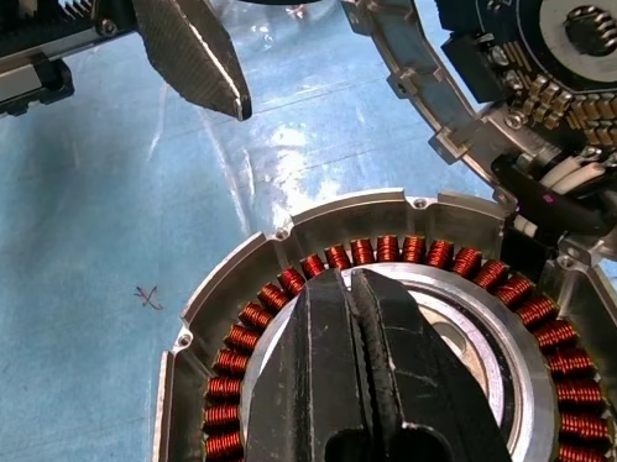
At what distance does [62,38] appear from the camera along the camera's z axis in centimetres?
13.4

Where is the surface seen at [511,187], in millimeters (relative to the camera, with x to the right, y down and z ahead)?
(42, -9, 102)

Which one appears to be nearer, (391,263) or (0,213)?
(391,263)

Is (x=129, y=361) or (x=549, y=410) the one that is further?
(x=129, y=361)

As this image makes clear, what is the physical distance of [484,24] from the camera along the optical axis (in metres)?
0.086

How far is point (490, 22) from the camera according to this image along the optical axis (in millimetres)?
85

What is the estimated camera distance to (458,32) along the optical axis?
9.2 cm

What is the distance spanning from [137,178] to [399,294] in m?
0.146

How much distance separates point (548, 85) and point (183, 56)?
83mm

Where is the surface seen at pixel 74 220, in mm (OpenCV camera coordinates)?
(-93, -4, 192)

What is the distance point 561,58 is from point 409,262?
0.055 m

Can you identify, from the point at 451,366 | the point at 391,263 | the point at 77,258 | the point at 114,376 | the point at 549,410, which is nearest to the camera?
the point at 451,366

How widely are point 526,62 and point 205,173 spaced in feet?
0.441

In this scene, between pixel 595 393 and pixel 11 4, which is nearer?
pixel 595 393

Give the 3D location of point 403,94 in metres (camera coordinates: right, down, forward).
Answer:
(0.021, -0.029, 0.107)

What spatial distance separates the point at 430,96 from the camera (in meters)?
0.104

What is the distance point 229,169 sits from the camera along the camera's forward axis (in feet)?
0.632

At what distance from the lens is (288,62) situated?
0.229 m

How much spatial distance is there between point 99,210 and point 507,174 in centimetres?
15.5

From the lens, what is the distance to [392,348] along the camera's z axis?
0.069 meters

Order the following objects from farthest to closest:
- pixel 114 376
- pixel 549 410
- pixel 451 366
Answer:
1. pixel 114 376
2. pixel 549 410
3. pixel 451 366

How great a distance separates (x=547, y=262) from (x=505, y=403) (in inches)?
1.27

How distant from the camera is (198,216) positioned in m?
0.180
